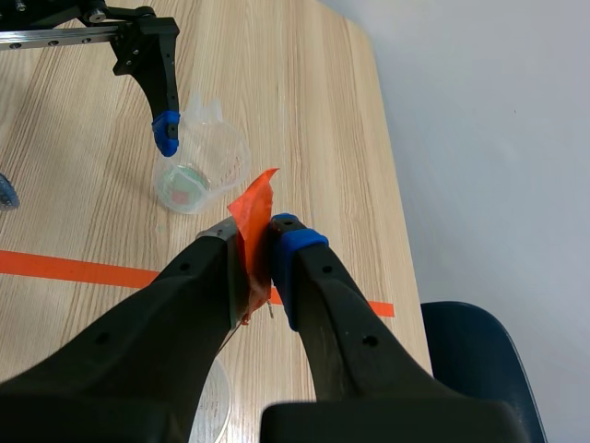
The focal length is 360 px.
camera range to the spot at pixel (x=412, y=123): 36.7 in
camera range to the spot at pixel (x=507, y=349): 21.5 in
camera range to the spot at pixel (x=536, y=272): 41.2 in
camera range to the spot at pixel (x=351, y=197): 23.2 in
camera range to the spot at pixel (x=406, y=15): 30.8 in
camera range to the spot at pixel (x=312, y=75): 26.1 in
